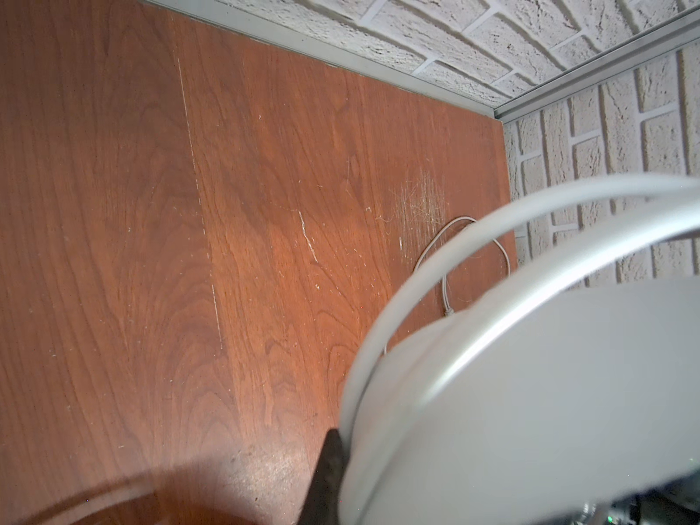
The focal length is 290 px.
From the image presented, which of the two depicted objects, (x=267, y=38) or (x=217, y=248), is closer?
(x=217, y=248)

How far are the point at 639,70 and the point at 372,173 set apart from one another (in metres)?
0.493

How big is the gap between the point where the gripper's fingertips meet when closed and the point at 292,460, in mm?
242

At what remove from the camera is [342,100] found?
35.8 cm

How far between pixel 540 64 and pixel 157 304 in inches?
25.78

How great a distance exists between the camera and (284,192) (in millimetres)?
303

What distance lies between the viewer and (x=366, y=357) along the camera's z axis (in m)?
0.082

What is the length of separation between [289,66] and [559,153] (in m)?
0.550

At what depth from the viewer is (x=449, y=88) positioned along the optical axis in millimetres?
538

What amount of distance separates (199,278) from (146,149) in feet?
0.332

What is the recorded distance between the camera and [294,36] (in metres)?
0.343

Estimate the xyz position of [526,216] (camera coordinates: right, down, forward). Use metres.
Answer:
(0.045, -0.011, 0.076)

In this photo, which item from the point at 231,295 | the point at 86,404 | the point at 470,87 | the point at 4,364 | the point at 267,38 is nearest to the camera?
the point at 4,364

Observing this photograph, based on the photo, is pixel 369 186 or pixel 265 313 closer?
pixel 265 313

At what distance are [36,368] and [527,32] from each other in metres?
0.631

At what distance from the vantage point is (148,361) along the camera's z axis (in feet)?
0.733

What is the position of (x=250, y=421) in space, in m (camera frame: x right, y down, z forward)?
(-0.091, 0.137, 0.266)

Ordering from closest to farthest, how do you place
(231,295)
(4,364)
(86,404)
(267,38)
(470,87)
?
1. (4,364)
2. (86,404)
3. (231,295)
4. (267,38)
5. (470,87)

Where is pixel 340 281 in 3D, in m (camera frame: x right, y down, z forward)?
(-0.012, 0.021, 0.338)

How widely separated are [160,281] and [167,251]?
23mm

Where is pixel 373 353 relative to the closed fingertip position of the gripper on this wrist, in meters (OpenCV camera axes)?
(0.007, -0.030, -0.009)

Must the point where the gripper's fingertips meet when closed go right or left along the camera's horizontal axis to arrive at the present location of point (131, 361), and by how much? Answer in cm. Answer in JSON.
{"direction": "left", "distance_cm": 16.2}

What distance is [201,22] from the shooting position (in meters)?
0.267

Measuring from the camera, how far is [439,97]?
508 millimetres

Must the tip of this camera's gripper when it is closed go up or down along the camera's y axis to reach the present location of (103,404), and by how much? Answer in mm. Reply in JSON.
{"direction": "down", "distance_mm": 40}

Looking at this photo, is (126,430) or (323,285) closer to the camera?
(126,430)

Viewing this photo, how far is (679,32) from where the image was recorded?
438mm
